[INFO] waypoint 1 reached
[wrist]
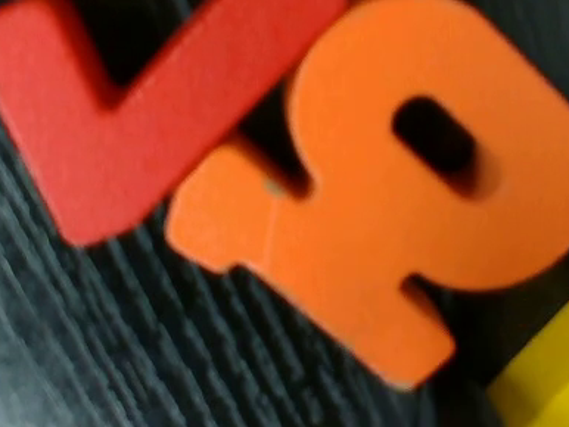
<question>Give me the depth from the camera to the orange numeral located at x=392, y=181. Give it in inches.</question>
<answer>around 3.9 inches</answer>
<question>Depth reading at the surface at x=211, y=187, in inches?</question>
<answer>around 3.9 inches</answer>
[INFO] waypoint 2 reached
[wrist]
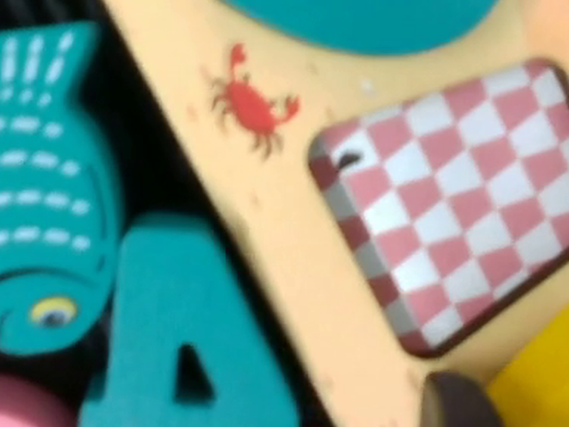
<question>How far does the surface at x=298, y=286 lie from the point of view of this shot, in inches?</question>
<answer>around 4.6 inches</answer>
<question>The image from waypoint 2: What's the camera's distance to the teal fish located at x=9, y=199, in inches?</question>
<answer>around 4.1 inches</answer>
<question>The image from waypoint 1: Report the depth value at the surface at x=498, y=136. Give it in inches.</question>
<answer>around 3.9 inches</answer>
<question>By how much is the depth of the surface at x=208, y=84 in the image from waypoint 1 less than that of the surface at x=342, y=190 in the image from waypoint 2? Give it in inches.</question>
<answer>0.8 inches</answer>
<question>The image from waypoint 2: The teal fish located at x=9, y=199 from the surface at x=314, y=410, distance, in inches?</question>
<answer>around 2.0 inches</answer>
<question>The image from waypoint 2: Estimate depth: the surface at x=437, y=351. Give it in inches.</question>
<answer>around 4.7 inches</answer>
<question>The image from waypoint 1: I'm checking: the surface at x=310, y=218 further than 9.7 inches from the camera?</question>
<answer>no</answer>
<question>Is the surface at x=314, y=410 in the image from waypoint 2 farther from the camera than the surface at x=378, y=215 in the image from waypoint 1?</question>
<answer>yes</answer>
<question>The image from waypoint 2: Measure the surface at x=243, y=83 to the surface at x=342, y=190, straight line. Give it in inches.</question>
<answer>around 0.7 inches</answer>
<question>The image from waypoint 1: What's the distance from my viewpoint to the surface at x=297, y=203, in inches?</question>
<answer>around 3.9 inches</answer>
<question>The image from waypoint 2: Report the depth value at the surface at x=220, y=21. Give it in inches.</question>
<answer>around 4.3 inches</answer>
